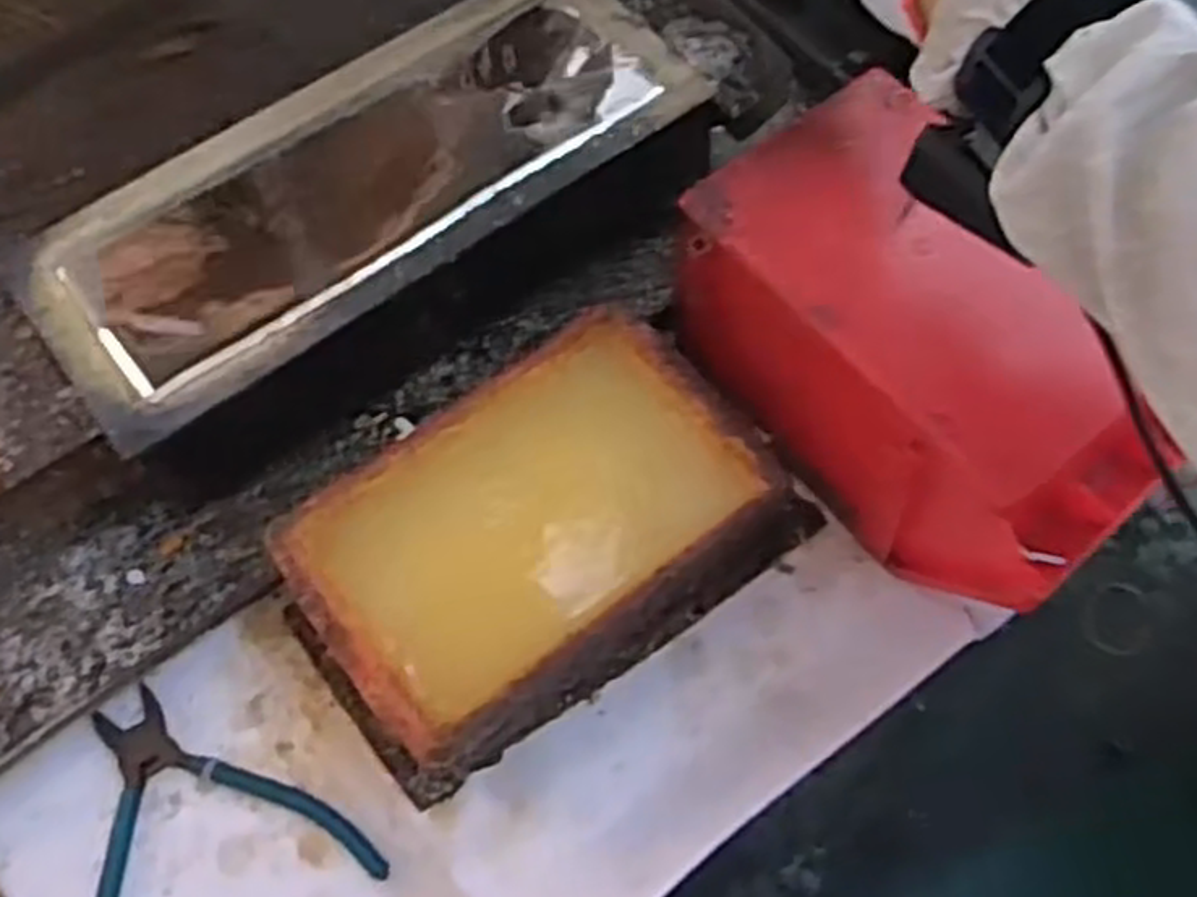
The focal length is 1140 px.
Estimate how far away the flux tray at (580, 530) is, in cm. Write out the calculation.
Endpoints: (326, 686), (726, 401)
True size ≈ 23.1 cm
Size in the image = √((726 − 326)² + (686 − 401)²) = 491 px
Distance = focal length × true size / size in the image = 1140 × 23.1 / 491 = 53.6 cm
